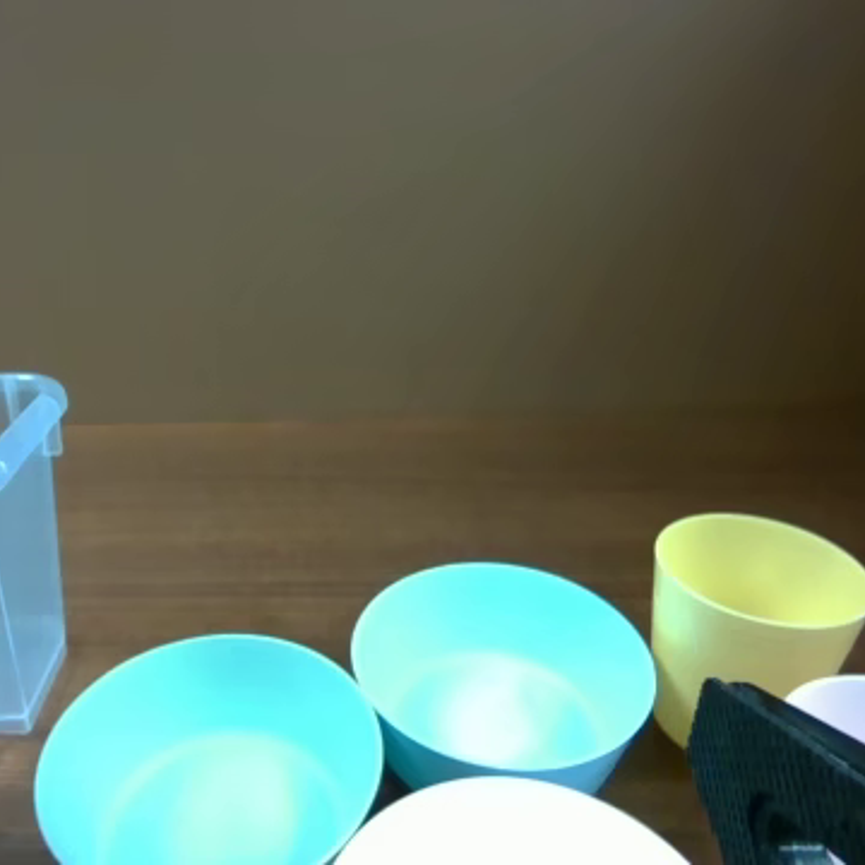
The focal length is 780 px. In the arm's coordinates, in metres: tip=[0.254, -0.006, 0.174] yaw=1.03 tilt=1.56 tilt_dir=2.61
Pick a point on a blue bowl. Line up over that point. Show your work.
Blue bowl: at (210, 765)
Spot straight below the gripper: below the image
Gap right in the image ≈ -0.056 m
Gap up in the image ≈ 0.158 m
Image right, in the arm's axes = (cos(yaw), sin(yaw)) = (cos(1.03), sin(1.03)) = (0.515, 0.857)
Image up, in the arm's axes = (-sin(yaw), cos(yaw)) = (-0.857, 0.515)
Move = gap right × image right + gap up × image up = -0.056 × (0.515, 0.857) + 0.158 × (-0.857, 0.515) = (-0.164, 0.033) m
Goal = tip + move = (0.254, -0.006) + (-0.164, 0.033) = (0.090, 0.027) m
Distance to move = √((-0.164)² + 0.033²) = 0.167 m
Already lined up (within 0.02 m)? 0.167 ≥ 0.02, so no
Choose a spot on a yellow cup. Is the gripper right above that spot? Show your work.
Yellow cup: at (765, 592)
Spot straight below the gripper: below the image
Gap right in the image ≈ 0.181 m
Gap up in the image ≈ 0.207 m
Image right, in the arm's axes = (cos(yaw), sin(yaw)) = (cos(1.03), sin(1.03)) = (0.515, 0.857)
Image up, in the arm's axes = (-sin(yaw), cos(yaw)) = (-0.857, 0.515)
Move = gap right × image right + gap up × image up = 0.181 × (0.515, 0.857) + 0.207 × (-0.857, 0.515) = (-0.084, 0.262) m
Goal = tip + move = (0.254, -0.006) + (-0.084, 0.262) = (0.170, 0.256) m
Distance to move = √((-0.084)² + 0.262²) = 0.275 m
Lined up (within 0.02 m)? 0.275 ≥ 0.02, so no
